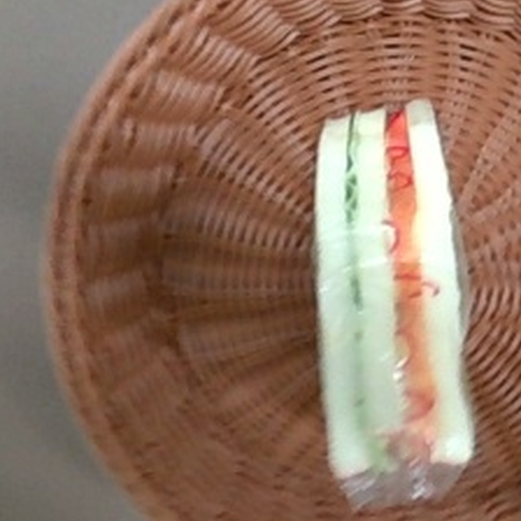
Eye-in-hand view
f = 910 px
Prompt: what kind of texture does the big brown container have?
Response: a woven, wicker-like texture

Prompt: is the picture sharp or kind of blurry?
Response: a bit blurry

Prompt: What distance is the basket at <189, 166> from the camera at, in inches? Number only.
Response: 15.3

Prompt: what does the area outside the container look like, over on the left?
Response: a plain grey surface

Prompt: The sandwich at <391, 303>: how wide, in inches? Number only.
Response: 2.0

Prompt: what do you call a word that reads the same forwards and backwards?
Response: it's called a palindrome.

